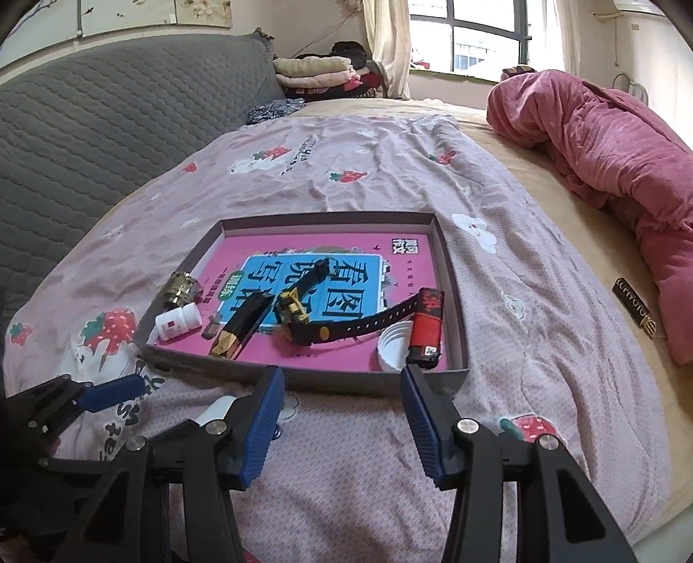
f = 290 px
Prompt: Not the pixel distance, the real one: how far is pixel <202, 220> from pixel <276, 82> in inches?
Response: 63.0 inches.

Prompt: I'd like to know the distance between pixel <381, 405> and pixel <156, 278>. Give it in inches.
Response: 13.3 inches.

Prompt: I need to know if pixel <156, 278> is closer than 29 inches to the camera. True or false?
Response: True.

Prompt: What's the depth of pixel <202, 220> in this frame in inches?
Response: 17.5 inches.

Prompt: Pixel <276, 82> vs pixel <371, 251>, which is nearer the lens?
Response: Pixel <371, 251>.

